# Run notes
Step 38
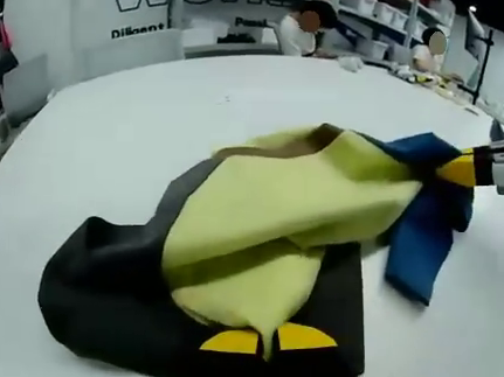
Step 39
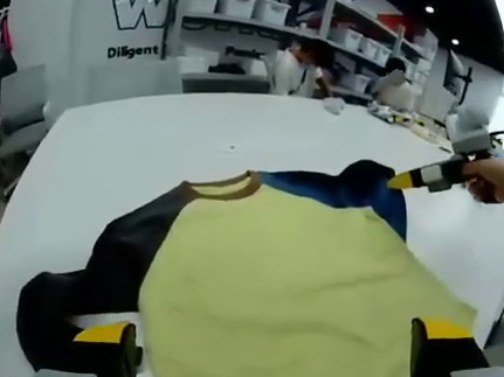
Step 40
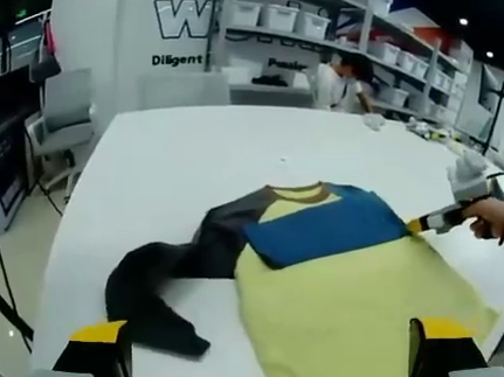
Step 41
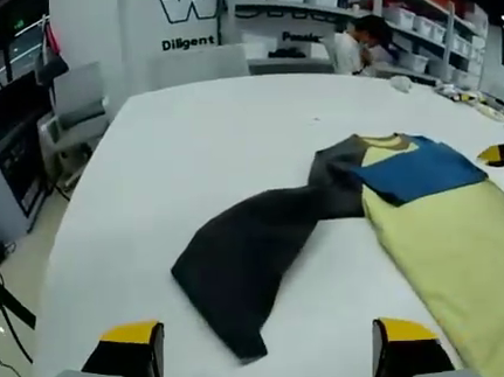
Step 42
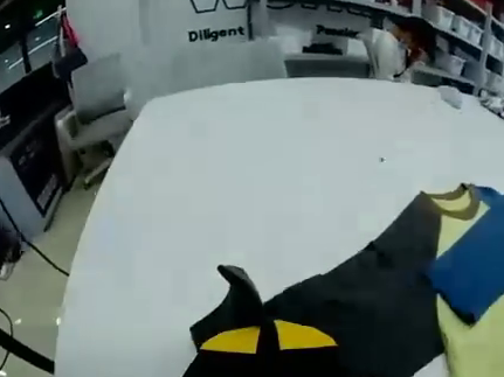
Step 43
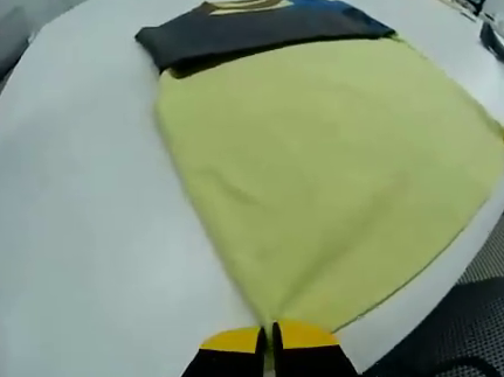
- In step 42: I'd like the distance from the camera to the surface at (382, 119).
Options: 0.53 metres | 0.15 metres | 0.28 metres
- 0.53 metres
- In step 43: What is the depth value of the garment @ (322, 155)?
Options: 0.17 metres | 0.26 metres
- 0.17 metres
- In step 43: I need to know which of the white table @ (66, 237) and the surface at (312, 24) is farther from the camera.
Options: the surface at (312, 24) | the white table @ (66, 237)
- the surface at (312, 24)
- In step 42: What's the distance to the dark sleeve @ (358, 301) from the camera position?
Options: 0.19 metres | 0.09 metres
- 0.19 metres
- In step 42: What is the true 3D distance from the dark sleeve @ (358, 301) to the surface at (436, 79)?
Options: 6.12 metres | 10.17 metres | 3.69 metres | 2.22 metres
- 3.69 metres
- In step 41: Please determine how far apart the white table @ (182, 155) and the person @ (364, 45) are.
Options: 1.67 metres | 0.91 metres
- 1.67 metres
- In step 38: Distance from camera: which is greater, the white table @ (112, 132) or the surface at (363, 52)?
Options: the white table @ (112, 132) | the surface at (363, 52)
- the surface at (363, 52)
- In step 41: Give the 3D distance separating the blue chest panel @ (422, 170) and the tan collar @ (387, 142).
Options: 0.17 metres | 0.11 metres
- 0.11 metres
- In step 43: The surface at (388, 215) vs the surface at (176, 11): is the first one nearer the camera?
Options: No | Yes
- Yes
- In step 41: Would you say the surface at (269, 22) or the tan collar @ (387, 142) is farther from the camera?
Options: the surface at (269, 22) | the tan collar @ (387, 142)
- the surface at (269, 22)
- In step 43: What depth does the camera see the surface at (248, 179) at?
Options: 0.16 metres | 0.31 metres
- 0.16 metres
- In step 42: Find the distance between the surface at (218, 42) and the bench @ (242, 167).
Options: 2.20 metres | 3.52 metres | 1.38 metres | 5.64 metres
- 2.20 metres
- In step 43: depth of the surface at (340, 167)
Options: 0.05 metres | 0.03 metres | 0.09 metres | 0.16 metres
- 0.16 metres
